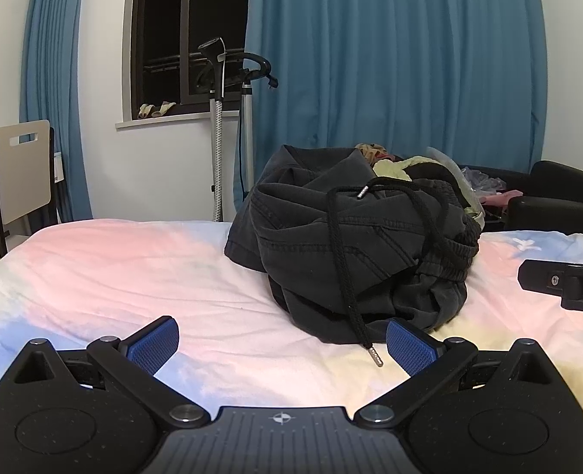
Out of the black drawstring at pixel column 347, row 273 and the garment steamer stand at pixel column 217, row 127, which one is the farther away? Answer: the garment steamer stand
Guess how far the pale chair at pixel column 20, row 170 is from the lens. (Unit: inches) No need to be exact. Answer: 32 inches
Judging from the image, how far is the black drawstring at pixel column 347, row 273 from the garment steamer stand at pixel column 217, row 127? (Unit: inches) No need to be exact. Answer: 40 inches
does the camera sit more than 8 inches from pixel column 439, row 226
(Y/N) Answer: Y
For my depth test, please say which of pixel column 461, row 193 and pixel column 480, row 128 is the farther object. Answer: pixel column 480, row 128
